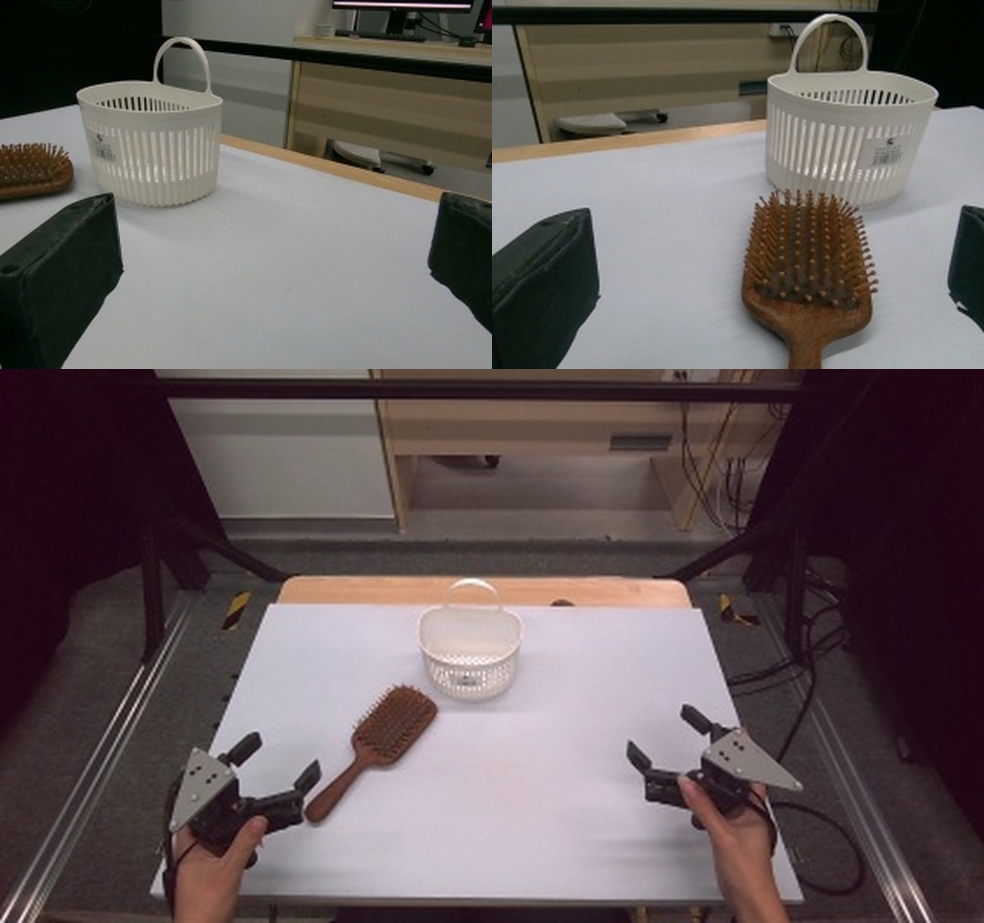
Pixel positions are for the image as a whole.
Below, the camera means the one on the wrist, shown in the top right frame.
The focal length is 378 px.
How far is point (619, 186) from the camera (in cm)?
37.3
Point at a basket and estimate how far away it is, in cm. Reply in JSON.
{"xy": [847, 129], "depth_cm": 30.7}
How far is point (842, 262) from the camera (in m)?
0.246
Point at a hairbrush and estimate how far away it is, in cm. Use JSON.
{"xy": [808, 277], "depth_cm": 23.5}
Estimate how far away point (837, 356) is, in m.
0.215
